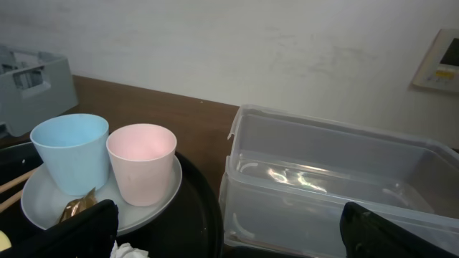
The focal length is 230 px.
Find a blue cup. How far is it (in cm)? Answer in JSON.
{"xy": [69, 137], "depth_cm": 29.1}
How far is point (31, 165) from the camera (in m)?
0.332
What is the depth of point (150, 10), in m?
0.555
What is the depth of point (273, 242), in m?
0.273
